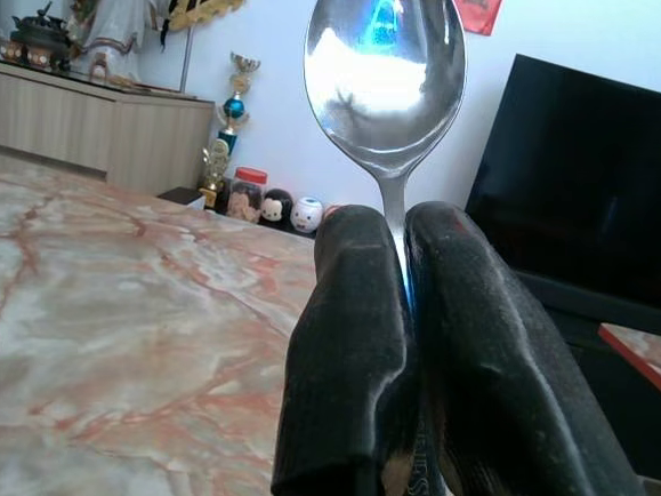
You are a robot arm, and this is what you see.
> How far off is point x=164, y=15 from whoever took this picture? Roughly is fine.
around 139 cm
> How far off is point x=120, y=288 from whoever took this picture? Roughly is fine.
around 49 cm
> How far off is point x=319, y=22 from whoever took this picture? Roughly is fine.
around 11 cm
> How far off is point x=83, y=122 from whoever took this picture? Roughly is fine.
around 92 cm
